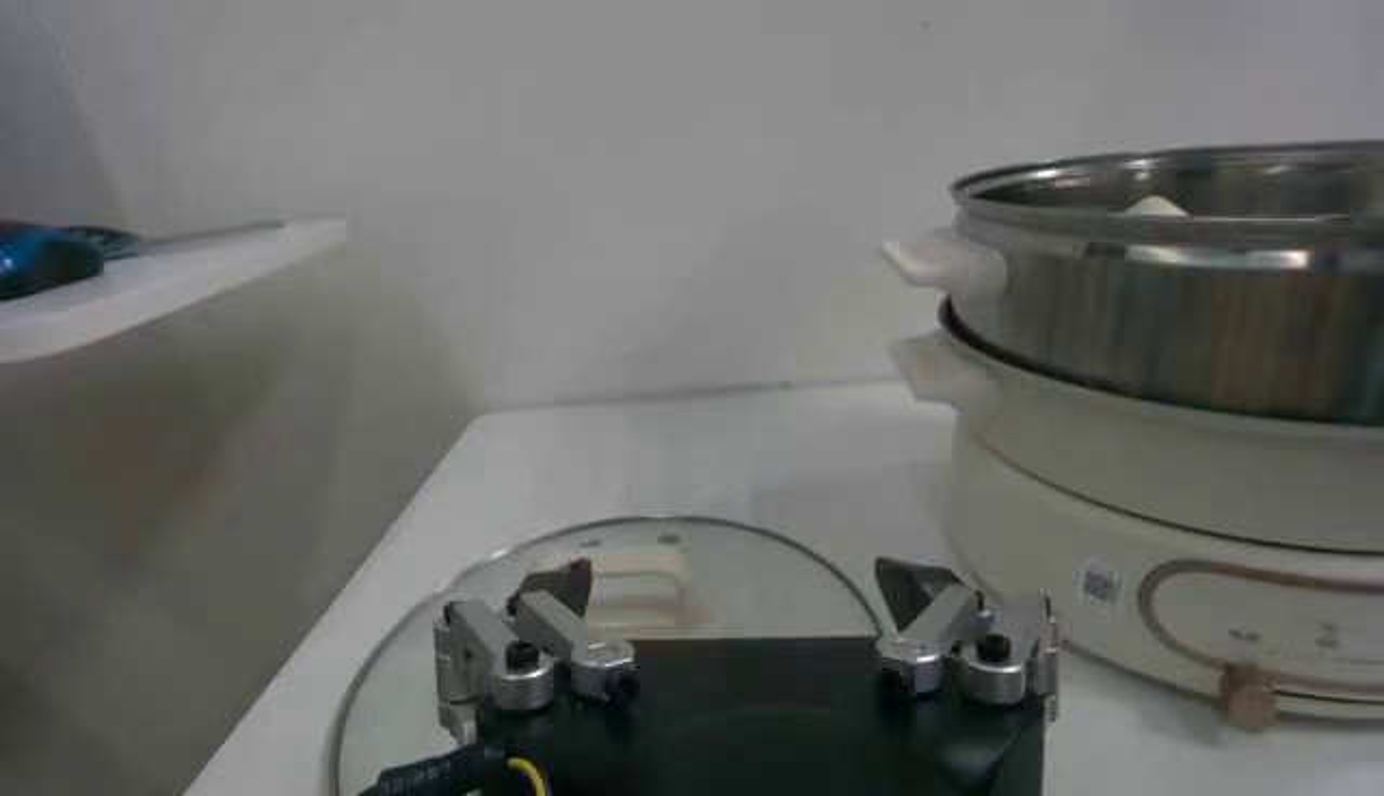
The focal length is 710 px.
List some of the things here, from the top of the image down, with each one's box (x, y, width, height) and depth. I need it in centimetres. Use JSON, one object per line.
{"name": "stainless steel steamer pot", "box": [884, 141, 500, 285], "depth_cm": 24.9}
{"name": "white shelf", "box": [0, 221, 348, 142], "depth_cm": 36.2}
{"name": "blue object", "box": [0, 221, 106, 80], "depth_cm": 36.7}
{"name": "white electric cooker", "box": [893, 324, 491, 403], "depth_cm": 28.6}
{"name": "glass pot lid", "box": [329, 517, 551, 279], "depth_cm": 35.7}

